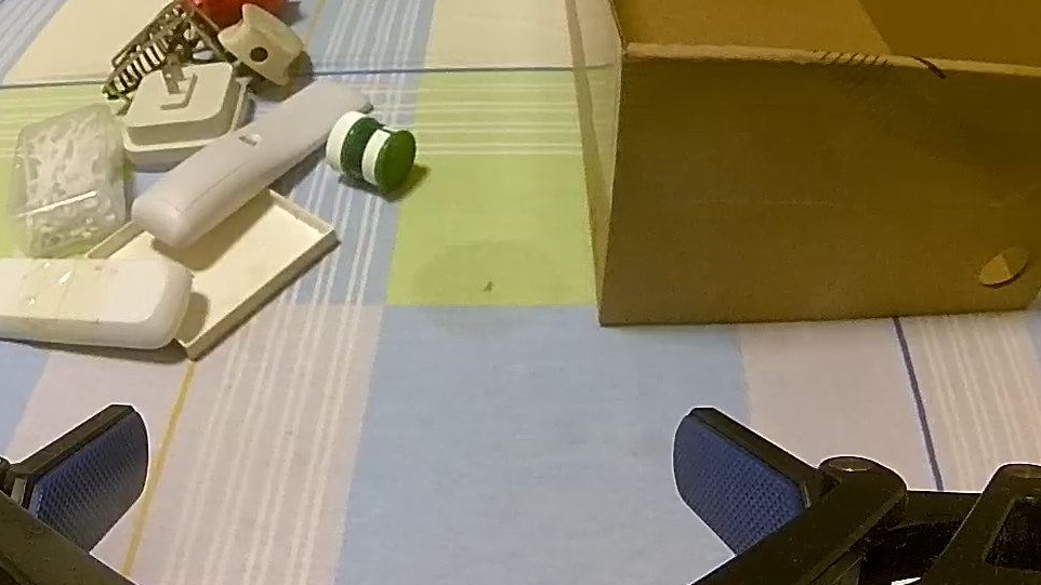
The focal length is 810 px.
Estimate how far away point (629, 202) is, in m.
0.28
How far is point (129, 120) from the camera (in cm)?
41.5
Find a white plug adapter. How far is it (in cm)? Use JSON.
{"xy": [182, 111], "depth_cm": 41.4}
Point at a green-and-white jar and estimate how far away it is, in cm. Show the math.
Location: (369, 147)
Edge pixels: (329, 135), (412, 170)
Span in the image = sqrt((412 - 329)**2 + (170 - 135)**2) = 90 px
True span ~ 4.4 cm
Distance = focal length * true span / span in the image = 810 * 4.4 / 90 = 39.6 cm
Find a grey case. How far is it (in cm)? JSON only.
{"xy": [240, 176], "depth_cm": 37.8}
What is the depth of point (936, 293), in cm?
29.0
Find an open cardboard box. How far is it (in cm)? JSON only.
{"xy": [826, 164], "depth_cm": 25.2}
